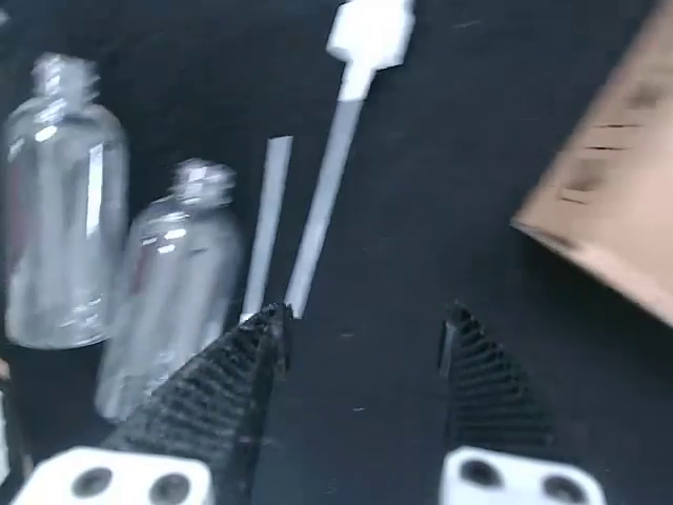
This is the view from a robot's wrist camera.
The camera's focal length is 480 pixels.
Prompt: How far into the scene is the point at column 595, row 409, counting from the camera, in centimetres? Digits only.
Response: 23.3

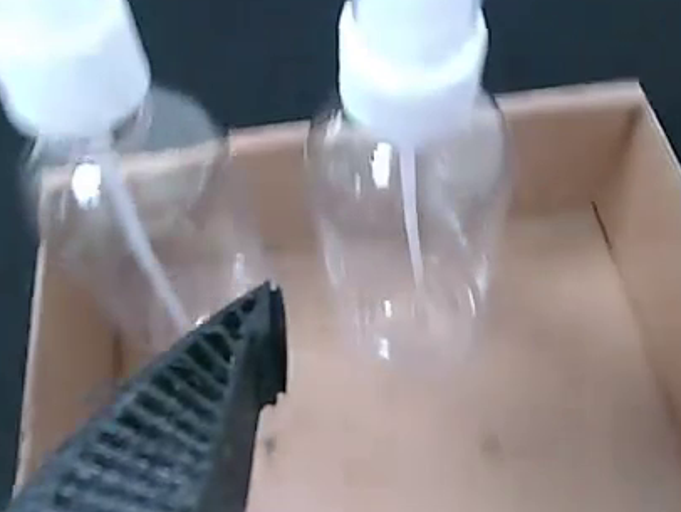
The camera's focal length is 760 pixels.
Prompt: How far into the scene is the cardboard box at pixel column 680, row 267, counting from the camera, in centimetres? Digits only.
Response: 19.0

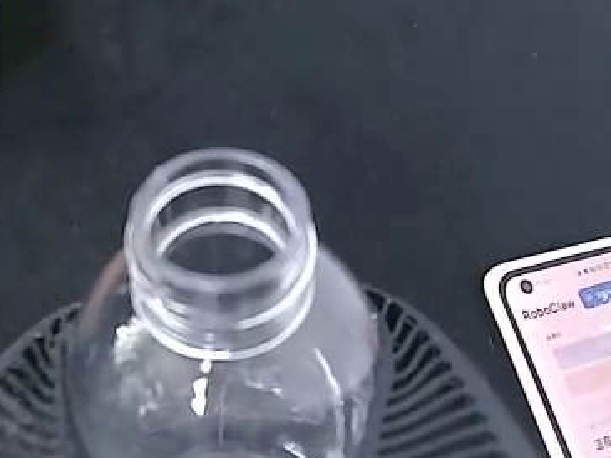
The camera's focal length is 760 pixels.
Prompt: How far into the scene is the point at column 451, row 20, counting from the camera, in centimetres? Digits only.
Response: 30.8

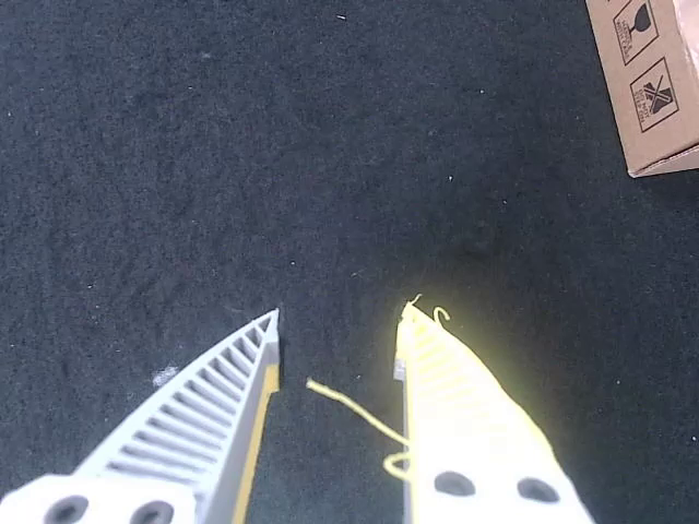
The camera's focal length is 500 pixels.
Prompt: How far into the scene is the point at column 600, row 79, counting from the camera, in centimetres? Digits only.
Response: 23.8

